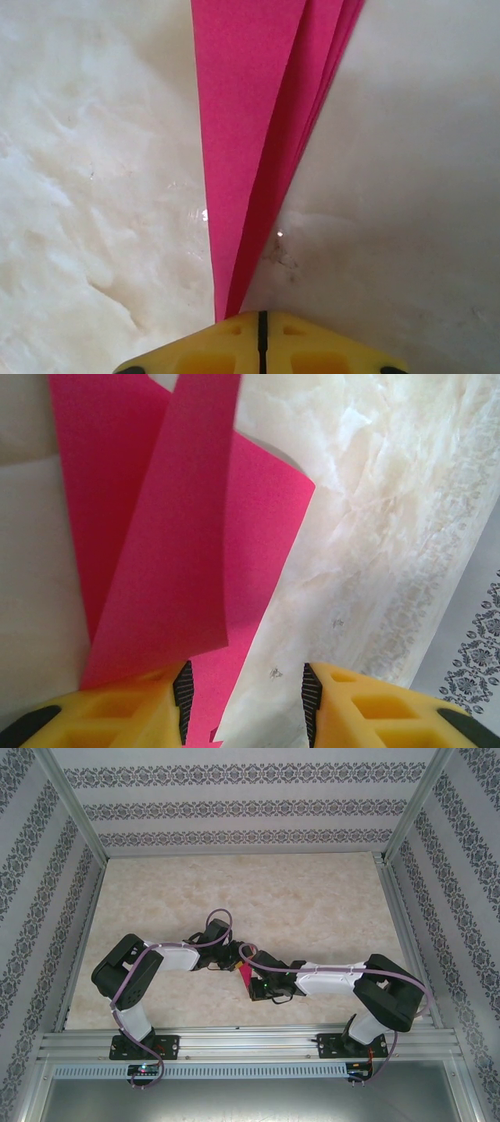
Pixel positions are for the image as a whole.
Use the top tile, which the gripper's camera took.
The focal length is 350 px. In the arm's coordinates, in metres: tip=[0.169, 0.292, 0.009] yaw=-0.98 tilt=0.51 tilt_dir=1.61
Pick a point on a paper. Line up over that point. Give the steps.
Paper: at (244, 111)
Spot straight below the gripper: (267, 326)
Gap right in the picture ≈ -0.005 m
Gap up in the picture ≈ 0.056 m
Picture right, in the arm's axes = (cos(yaw), sin(yaw)) = (cos(-0.98), sin(-0.98)) = (0.557, -0.830)
Picture up, in the arm's axes = (-sin(yaw), cos(yaw)) = (0.830, 0.557)
Move = gap right * picture right + gap up * picture up = -0.005 * (0.557, -0.830) + 0.056 * (0.830, 0.557) = (0.044, 0.035) m
Target = tip + move = (0.169, 0.292) + (0.044, 0.035) = (0.213, 0.327) m
Distance to move = sqrt(0.044^2 + 0.035^2) = 0.056 m
Lined up already (within 0.02 m)? 0.056 >= 0.02, so no
